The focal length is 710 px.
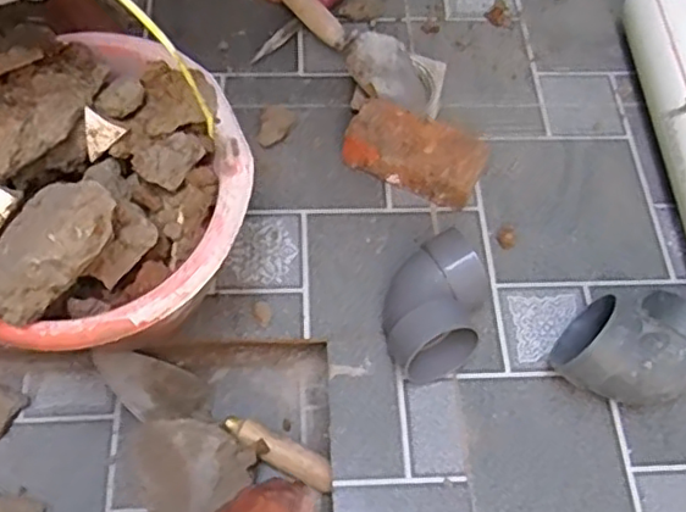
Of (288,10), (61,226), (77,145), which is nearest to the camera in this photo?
(61,226)

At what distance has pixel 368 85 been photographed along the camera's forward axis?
836 mm

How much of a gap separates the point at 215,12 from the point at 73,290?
0.511 metres

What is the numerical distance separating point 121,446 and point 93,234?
1.091 feet

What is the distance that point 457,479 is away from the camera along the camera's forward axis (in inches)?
26.10

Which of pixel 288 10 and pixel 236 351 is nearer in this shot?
pixel 236 351

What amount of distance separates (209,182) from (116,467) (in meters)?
0.336

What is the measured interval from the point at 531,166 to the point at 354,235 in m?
0.231

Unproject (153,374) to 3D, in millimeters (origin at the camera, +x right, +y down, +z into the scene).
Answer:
(-202, 127, 762)

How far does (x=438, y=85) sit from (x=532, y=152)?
0.144 m

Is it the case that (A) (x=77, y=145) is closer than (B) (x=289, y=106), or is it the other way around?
(A) (x=77, y=145)

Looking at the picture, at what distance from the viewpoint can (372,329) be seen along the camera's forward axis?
733 millimetres

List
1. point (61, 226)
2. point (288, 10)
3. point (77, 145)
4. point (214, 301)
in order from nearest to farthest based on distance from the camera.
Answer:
1. point (61, 226)
2. point (77, 145)
3. point (214, 301)
4. point (288, 10)

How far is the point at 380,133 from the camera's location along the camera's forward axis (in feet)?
2.625

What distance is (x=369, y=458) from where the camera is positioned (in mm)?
674

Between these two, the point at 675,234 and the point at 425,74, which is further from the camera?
the point at 425,74

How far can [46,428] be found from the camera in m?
0.755

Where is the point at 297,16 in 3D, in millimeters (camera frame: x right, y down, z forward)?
(-59, -309, 917)

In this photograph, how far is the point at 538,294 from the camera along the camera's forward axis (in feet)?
2.502

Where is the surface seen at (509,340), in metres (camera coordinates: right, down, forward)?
(0.172, 0.088, 0.739)

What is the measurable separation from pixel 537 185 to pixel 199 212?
0.422 m

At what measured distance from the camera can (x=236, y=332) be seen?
2.382ft

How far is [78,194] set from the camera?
1.623 ft
